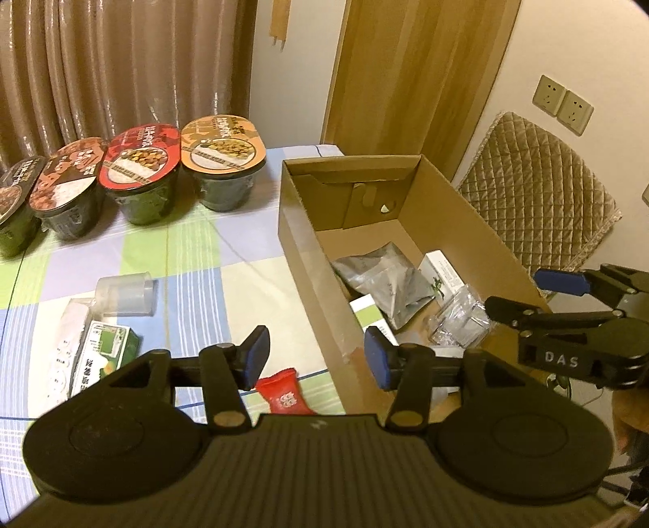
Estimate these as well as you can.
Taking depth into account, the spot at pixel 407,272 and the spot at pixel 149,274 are 30.3 centimeters apart.
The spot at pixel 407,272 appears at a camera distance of 31.3 centimeters.
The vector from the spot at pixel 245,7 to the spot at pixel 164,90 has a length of 49.2 centimeters.
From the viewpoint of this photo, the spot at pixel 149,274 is 33.1 centimeters away.
